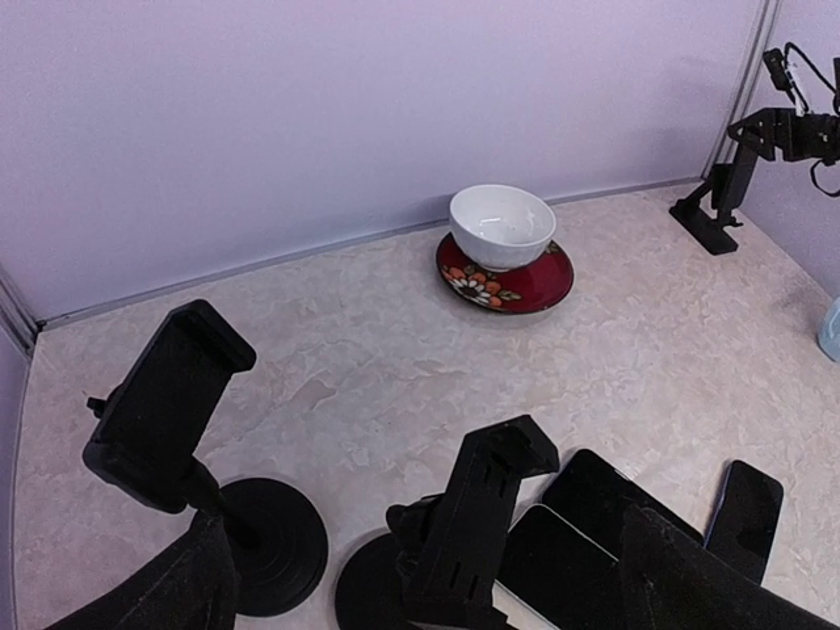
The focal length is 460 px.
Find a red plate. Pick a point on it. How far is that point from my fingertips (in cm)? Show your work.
Where the fingertips would meet: pixel (426, 545), depth ≈ 9.4 cm
Red plate: pixel (534, 288), depth ≈ 51.1 cm
Forward = object depth − fingertip depth = 51.1 − 9.4 = 41.7 cm
Right of the fingertips ≈ 12.6 cm
Down from the fingertips ≈ -8.2 cm
Straight-line distance = √(forward² + right² + down²) = √(41.7² + 12.6² + (-8.2)²) = 44.3 cm
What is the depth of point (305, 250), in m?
0.574
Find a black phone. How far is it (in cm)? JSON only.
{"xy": [742, 532], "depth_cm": 31.0}
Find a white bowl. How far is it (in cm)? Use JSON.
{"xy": [503, 226], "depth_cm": 53.8}
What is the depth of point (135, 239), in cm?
46.7
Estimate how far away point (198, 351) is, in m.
0.167
